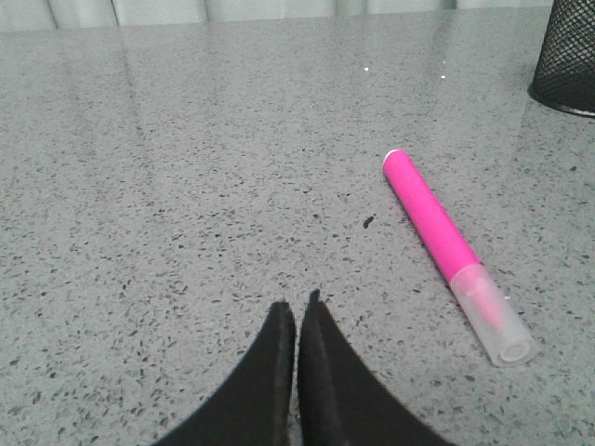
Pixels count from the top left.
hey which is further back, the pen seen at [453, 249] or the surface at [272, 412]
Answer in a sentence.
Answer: Comparing the pen seen at [453, 249] with the surface at [272, 412], the object at greater depth is the pen seen at [453, 249].
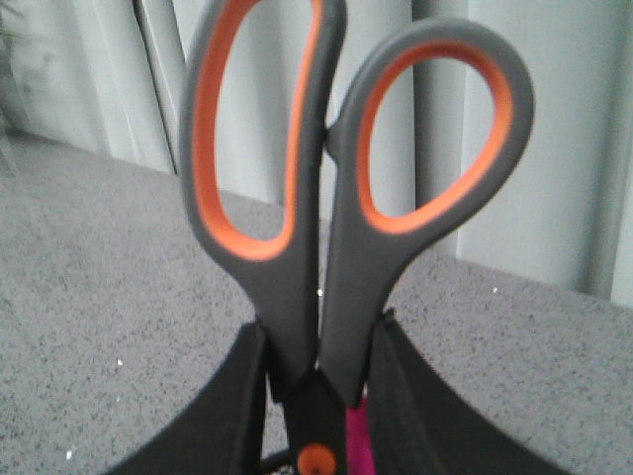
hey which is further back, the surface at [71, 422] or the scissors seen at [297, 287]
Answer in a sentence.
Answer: Comparing the surface at [71, 422] with the scissors seen at [297, 287], the object at greater depth is the surface at [71, 422].
